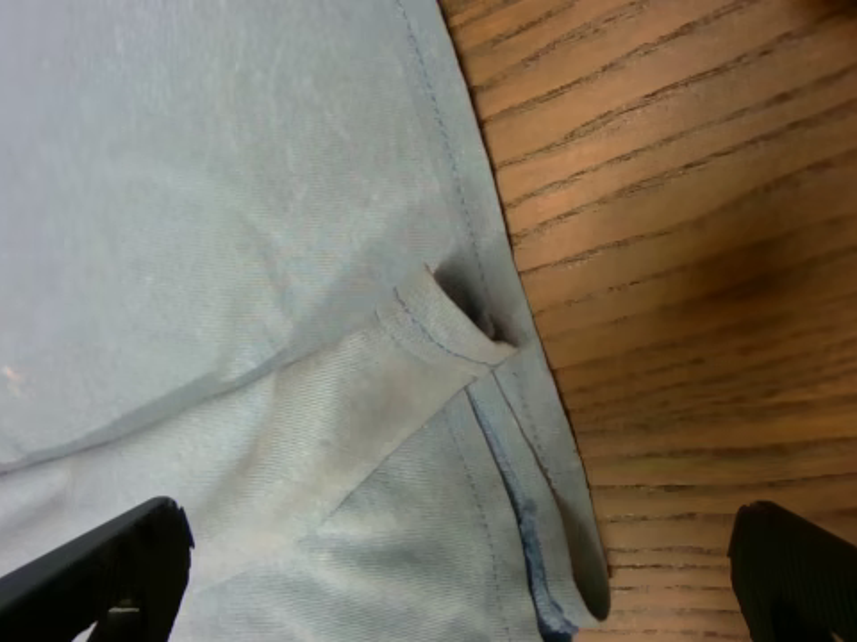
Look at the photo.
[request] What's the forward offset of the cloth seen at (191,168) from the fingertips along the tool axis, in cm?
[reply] Approximately 10.7 centimeters.
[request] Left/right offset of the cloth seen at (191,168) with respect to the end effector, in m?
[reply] 0.082 meters to the left.
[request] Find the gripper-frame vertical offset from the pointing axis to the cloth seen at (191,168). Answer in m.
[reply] 0.040 meters up.
